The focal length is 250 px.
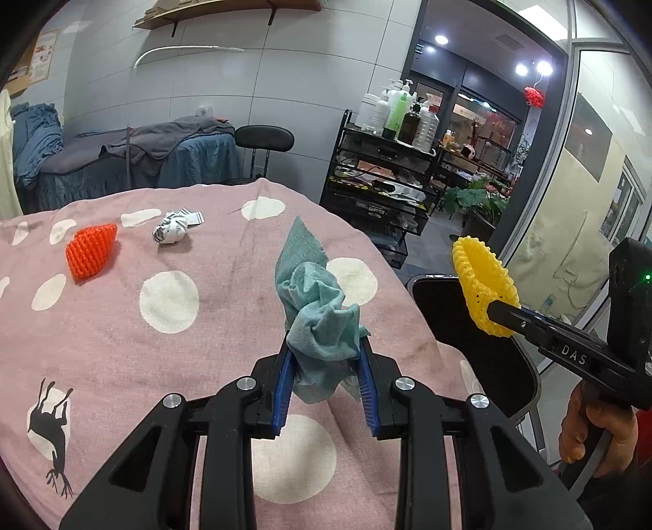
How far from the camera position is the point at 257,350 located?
0.722ft

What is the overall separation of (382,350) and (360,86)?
4.202 ft

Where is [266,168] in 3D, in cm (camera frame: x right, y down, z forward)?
(-32.0, -55.4, 121.6)

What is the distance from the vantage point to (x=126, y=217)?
0.931 feet

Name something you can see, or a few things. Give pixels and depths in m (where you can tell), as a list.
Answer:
- blue-covered massage bed (120, 162)
- orange foam net (92, 252)
- pink dotted bedspread (122, 347): 0.162 m
- black stool (264, 141): 1.102 m
- crumpled white paper (173, 228): 0.243 m
- crumpled teal cloth wipe (320, 314): 0.100 m

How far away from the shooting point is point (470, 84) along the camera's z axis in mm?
2847

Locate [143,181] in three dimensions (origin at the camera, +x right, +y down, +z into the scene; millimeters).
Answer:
(-659, -333, 677)

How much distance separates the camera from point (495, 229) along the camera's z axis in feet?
4.671

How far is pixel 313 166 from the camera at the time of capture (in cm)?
128.1

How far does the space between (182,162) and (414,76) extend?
4.167 meters

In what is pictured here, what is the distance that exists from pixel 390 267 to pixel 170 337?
0.899 feet

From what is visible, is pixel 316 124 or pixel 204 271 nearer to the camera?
pixel 204 271

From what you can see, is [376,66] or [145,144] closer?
[145,144]

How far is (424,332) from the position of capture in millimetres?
237

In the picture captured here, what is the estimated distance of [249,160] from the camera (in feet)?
3.998

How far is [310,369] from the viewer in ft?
0.321

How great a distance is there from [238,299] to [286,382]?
0.596 ft

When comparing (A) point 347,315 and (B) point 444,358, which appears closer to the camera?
(A) point 347,315
